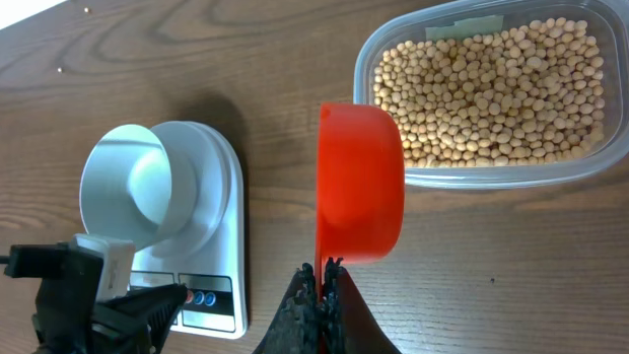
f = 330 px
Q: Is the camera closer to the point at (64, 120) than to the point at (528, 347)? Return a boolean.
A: false
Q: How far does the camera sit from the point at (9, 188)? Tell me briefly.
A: It's 51.0 cm away.
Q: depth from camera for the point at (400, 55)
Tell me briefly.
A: I'd estimate 23.9 cm.
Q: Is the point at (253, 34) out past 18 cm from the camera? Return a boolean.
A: true
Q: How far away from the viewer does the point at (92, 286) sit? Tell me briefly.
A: The depth is 21.8 cm.
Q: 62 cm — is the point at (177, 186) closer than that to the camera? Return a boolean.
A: true
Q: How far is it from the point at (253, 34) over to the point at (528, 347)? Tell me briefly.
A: ~37.8 cm
